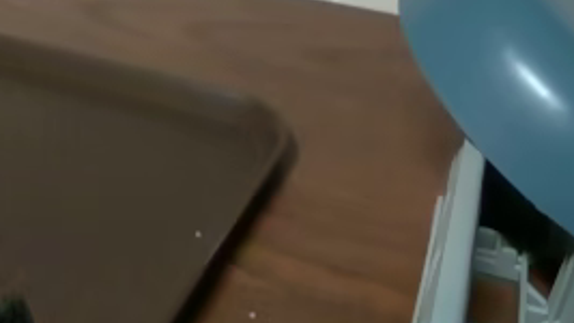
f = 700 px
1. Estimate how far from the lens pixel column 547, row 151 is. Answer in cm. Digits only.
25.7
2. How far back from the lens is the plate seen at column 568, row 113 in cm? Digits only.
25.6
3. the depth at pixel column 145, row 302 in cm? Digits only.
33.2
